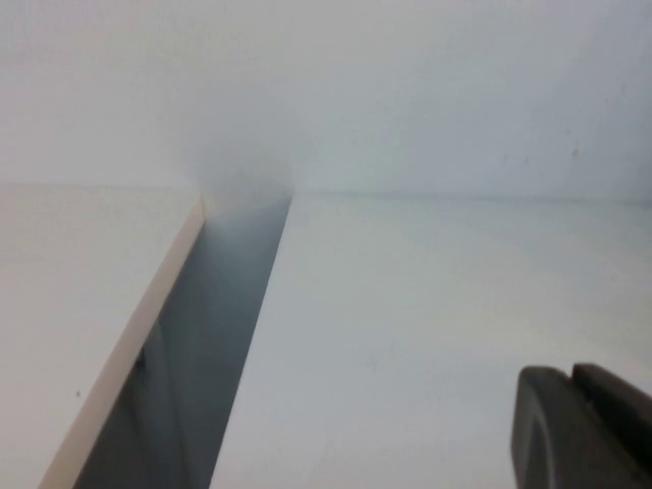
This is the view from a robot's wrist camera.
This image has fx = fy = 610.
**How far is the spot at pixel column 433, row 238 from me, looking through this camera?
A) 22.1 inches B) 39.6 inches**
A)

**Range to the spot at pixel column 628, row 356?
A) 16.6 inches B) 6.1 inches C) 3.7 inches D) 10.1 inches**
A)

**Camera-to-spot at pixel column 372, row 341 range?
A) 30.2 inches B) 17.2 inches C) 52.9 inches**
B)

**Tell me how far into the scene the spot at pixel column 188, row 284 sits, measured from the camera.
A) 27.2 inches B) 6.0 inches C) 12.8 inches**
A)

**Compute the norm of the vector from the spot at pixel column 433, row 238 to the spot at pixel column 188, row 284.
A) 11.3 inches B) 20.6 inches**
A)

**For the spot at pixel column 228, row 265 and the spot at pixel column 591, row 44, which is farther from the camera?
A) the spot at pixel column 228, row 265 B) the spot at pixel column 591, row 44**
A)

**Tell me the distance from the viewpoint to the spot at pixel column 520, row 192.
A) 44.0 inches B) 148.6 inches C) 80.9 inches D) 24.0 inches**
D)

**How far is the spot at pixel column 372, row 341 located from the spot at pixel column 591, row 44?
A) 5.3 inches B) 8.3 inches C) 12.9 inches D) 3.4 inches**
C)

